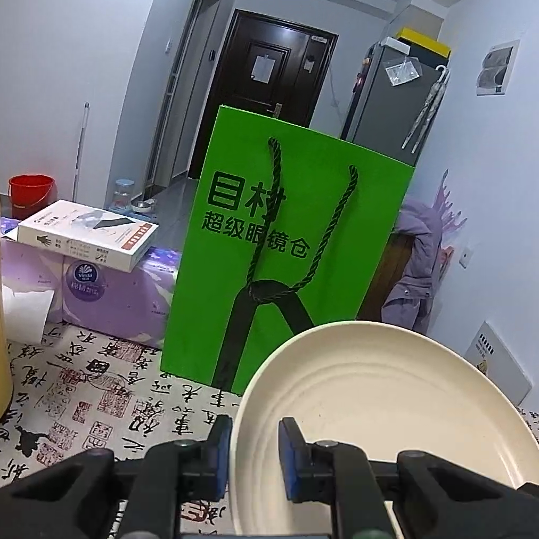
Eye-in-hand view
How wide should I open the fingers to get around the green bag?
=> Something like 16.7 cm.
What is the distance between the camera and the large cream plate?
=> Maybe 20.9 cm.
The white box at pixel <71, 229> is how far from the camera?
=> The depth is 35.8 cm.
